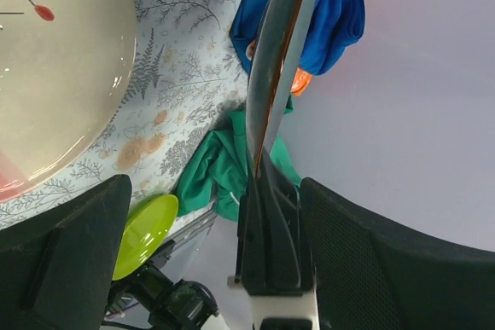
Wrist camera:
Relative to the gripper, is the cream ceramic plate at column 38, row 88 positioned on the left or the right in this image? left
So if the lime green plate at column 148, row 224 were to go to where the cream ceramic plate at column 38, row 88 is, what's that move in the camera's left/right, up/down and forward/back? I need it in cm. left 2.2, up 16.9, back 28.6
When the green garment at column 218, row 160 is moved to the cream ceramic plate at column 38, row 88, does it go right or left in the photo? left
